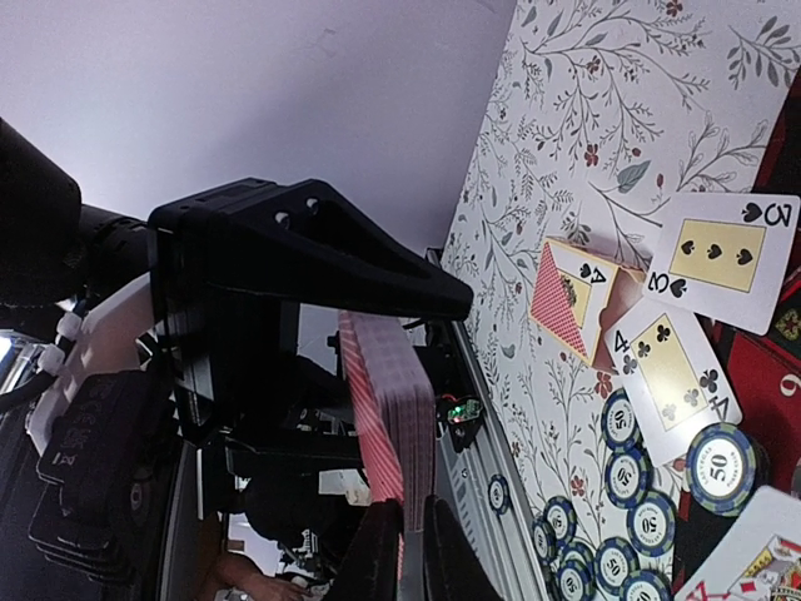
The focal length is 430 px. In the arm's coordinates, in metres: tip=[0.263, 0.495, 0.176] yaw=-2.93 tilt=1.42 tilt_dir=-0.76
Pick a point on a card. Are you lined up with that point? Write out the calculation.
Card: pixel (719, 266)
Spot straight below the gripper: (408, 516)
Error right in the picture ~ 0.010 m
Error up in the picture ~ 0.091 m
Picture right, in the arm's axes = (cos(yaw), sin(yaw)) = (cos(-2.93), sin(-2.93)) = (-0.978, -0.210)
Picture up, in the arm's axes = (-sin(yaw), cos(yaw)) = (0.210, -0.978)
Move = error right * picture right + error up * picture up = 0.010 * (-0.978, -0.210) + 0.091 * (0.210, -0.978) = (0.009, -0.091) m
Target = tip + move = (0.263, 0.495) + (0.009, -0.091) = (0.272, 0.404) m
Length of the move = sqrt(0.009**2 + (-0.091)**2) = 0.091 m
Lined up (within 0.02 m)? 0.091 >= 0.02, so no
